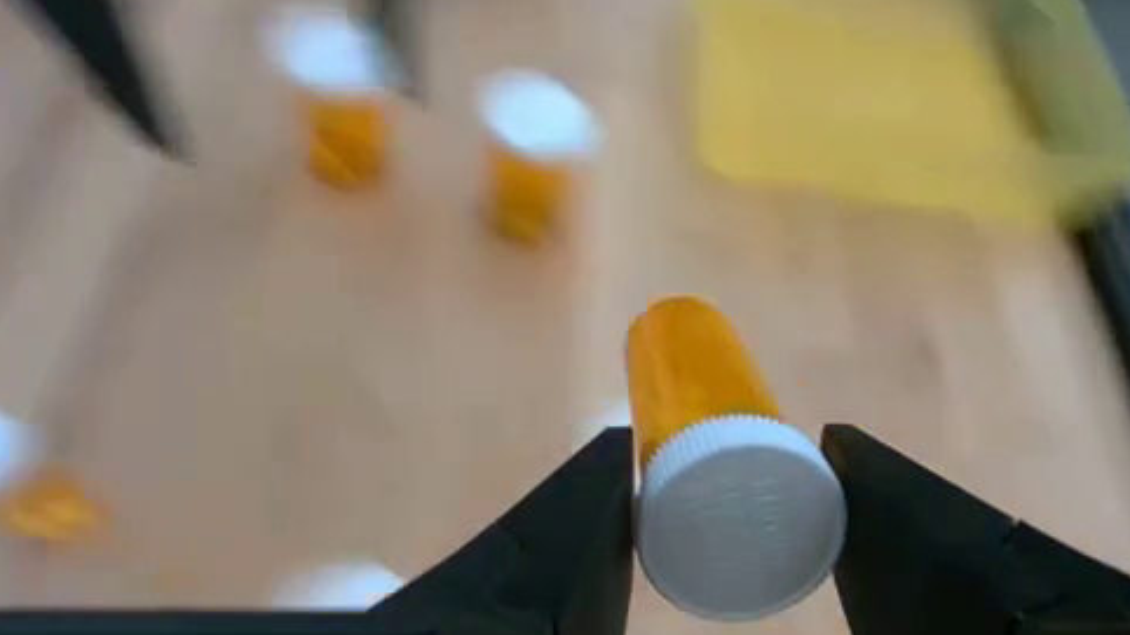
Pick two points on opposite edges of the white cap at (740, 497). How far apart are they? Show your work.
Real size ≈ 2.7 cm
Opposite edges: (740, 415), (740, 619)
Size in pixels = 619 - 415 = 204 px
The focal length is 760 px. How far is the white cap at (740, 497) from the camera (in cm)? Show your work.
Distance from the camera = focal length * real size / size in pixels = 760 * 2.7 / 204 = 10.1 cm
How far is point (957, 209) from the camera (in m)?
0.448
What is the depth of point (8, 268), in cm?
30.7
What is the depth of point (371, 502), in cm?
29.1
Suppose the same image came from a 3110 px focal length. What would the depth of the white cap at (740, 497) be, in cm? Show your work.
Distance from the camera = focal length * real size / size in pixels = 3110 * 2.7 / 204 = 41.2 cm
